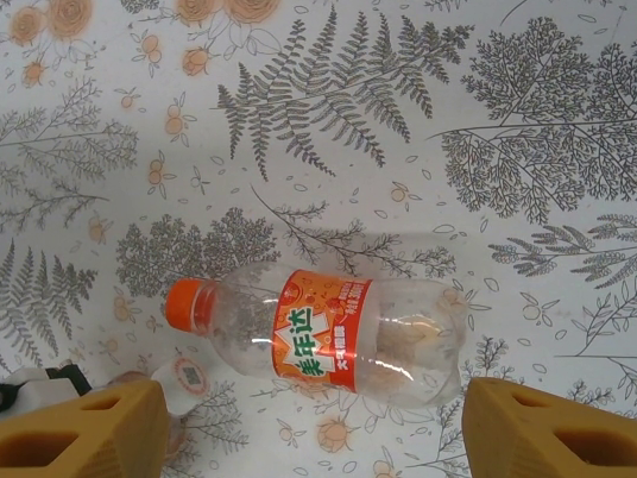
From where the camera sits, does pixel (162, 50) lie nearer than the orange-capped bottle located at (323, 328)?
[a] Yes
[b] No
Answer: [b]
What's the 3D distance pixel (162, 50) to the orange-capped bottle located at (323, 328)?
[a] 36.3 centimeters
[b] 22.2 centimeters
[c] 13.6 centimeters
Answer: [b]
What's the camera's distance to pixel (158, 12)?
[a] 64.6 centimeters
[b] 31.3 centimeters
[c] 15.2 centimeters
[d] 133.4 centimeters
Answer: [b]
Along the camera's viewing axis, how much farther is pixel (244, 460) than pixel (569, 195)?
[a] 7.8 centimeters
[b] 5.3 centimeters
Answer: [b]
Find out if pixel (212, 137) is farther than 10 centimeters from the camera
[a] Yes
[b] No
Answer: [a]
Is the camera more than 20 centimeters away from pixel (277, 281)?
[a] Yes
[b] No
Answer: [a]
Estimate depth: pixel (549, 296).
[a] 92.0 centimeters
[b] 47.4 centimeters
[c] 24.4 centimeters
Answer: [c]
